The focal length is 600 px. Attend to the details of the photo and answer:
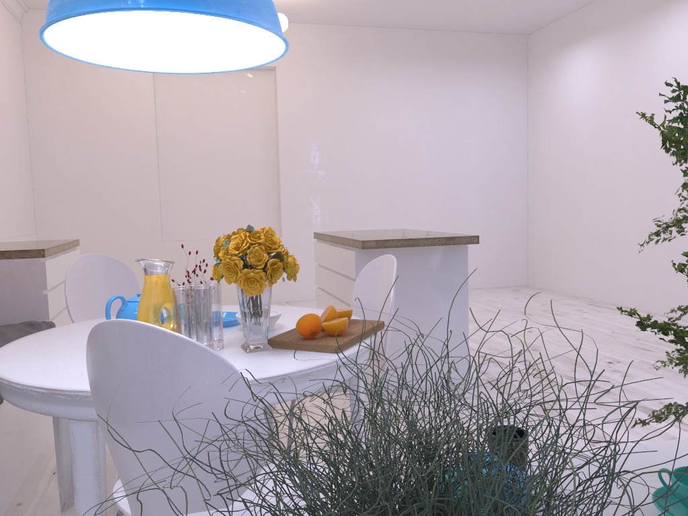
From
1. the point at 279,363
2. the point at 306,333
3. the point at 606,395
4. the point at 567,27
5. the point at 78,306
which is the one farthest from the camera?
the point at 567,27

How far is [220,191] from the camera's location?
629 centimetres

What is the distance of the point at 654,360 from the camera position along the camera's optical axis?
12.3 feet

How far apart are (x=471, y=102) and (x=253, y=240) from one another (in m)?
5.76

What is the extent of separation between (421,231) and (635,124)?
2.83 m

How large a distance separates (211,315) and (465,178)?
5.64 meters

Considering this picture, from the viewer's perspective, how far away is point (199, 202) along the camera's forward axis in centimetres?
625

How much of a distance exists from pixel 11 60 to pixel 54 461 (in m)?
4.12

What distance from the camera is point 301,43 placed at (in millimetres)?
6252

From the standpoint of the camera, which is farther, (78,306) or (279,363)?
(78,306)

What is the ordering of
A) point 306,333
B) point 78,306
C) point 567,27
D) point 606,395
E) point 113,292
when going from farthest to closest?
point 567,27, point 606,395, point 113,292, point 78,306, point 306,333

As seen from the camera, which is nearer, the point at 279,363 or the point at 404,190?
the point at 279,363

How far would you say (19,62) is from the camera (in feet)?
17.9

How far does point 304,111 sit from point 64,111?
92.4 inches

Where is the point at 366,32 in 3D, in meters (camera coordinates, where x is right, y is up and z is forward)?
(0.24, 2.43, 6.42)

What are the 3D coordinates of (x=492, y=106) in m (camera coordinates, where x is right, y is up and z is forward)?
(1.72, 1.75, 6.87)

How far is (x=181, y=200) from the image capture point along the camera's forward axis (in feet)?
20.3

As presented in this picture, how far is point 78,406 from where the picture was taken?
53.4 inches

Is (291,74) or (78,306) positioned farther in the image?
(291,74)

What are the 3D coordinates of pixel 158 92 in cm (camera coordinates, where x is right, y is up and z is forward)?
(-189, 168, 605)

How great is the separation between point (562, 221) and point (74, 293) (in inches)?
210

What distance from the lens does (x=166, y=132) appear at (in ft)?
20.0

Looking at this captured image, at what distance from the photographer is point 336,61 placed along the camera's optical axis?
20.9 ft
